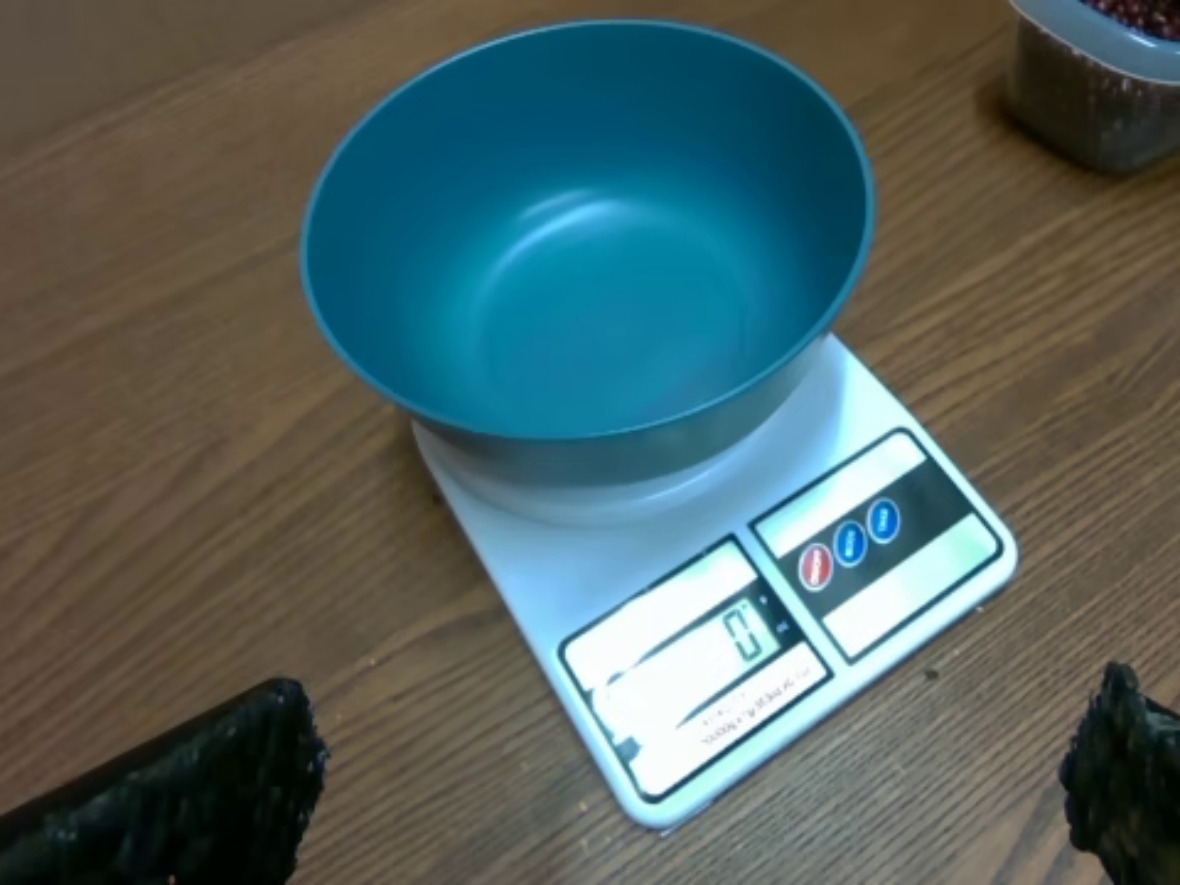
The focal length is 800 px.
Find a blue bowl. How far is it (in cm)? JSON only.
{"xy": [591, 220], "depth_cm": 31.2}
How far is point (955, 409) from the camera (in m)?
0.312
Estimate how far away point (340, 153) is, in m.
0.244
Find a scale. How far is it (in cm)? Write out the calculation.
Position in the image: (726, 588)
Edge pixels: (526, 638), (910, 416)
Size in pixels = √((910 - 526)² + (638 - 416)²) = 444 px
True size ≈ 15.1 cm
Distance = focal length · true size / size in pixels = 800 · 15.1 / 444 = 27.2 cm
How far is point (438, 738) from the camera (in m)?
0.256
